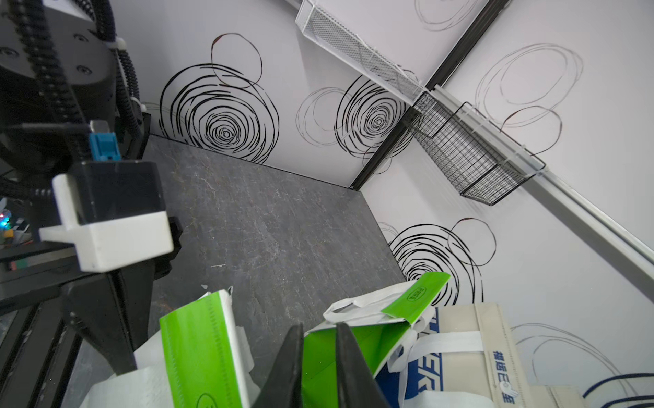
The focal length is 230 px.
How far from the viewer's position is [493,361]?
283 mm

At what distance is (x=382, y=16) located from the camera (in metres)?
0.586

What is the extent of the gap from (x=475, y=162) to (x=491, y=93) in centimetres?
20.2

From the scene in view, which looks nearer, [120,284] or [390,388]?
[120,284]

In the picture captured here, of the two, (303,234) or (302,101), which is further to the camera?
(302,101)

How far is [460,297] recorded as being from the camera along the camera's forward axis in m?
0.637

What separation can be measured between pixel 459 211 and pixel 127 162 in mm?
745

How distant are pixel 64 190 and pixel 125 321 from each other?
0.301 ft

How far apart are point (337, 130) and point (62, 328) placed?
0.731 m

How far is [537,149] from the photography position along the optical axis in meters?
0.550

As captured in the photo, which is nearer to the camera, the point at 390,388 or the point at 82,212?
the point at 82,212

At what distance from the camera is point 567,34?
1.766ft

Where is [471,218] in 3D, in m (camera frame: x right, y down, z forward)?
(0.399, 0.037, 0.650)

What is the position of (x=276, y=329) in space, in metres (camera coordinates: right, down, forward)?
(-0.091, 0.209, 0.410)

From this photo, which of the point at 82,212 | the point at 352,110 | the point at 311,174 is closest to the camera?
the point at 82,212

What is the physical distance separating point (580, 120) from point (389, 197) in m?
0.494

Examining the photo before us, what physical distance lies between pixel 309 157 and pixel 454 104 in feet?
1.539

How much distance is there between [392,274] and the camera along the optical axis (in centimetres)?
69.7

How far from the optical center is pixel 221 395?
11.0cm

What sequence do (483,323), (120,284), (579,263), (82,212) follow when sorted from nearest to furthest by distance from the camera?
(82,212) → (120,284) → (483,323) → (579,263)

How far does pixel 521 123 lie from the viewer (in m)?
0.585

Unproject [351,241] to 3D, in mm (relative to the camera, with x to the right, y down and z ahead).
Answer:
(71, 104, 690)

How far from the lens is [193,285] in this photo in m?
0.381
